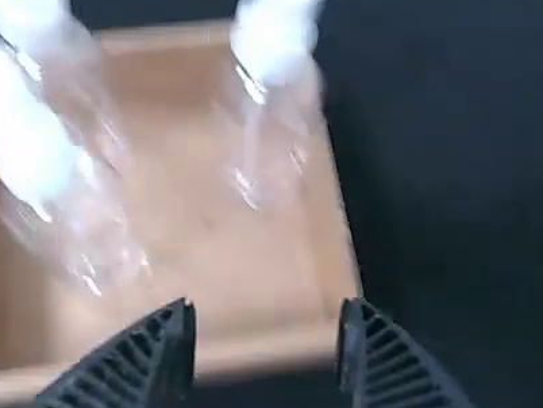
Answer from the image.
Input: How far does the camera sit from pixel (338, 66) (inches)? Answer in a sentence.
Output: Pixel (338, 66) is at a depth of 13.0 inches.
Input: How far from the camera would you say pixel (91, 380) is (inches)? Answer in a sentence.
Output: Pixel (91, 380) sits 3.8 inches from the camera.
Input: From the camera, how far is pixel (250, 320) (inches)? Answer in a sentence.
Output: The range from the camera to pixel (250, 320) is 10.9 inches.
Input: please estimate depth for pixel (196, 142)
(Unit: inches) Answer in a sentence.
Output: The photo places pixel (196, 142) at a depth of 12.1 inches.
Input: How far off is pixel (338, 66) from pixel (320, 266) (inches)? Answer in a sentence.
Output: The vector from pixel (320, 266) to pixel (338, 66) has a length of 4.5 inches.
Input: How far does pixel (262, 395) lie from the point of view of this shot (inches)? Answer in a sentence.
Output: The photo places pixel (262, 395) at a depth of 10.6 inches.
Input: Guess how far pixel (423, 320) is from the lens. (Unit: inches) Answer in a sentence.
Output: The z-distance from the camera to pixel (423, 320) is 11.2 inches.
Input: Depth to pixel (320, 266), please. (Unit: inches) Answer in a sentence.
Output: In this image, the depth of pixel (320, 266) is roughly 10.9 inches.
